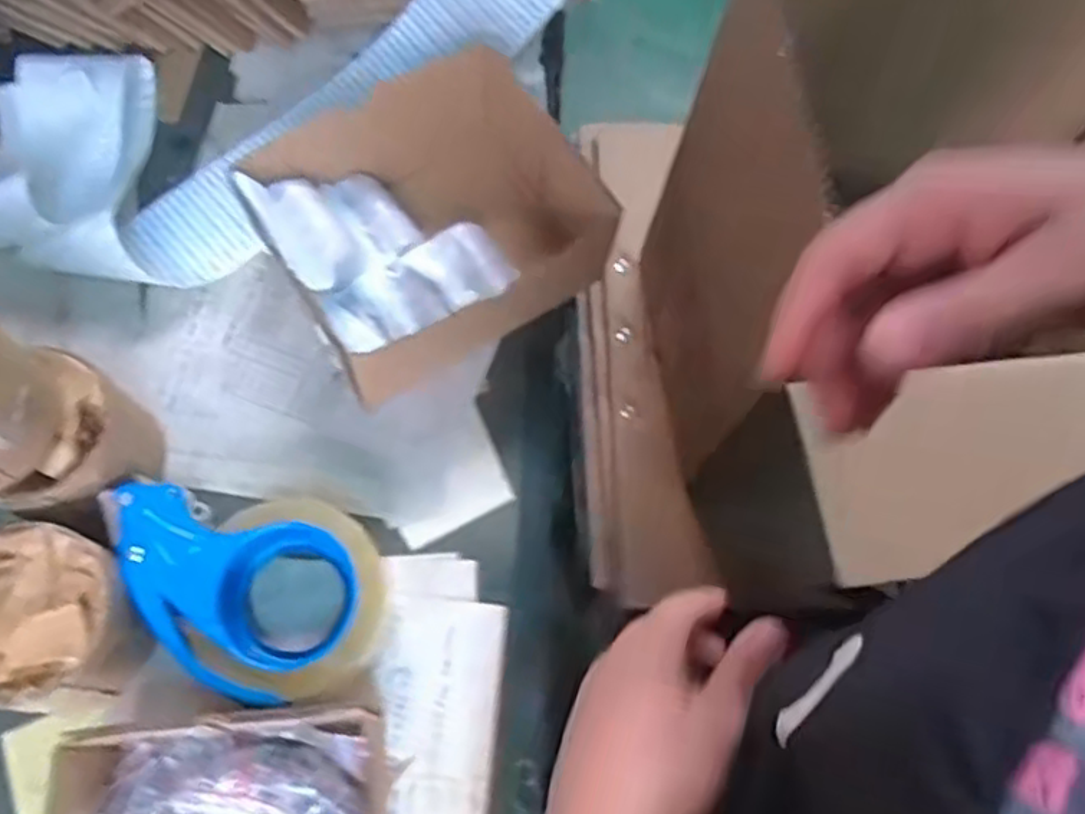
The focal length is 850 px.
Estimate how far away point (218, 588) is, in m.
0.46
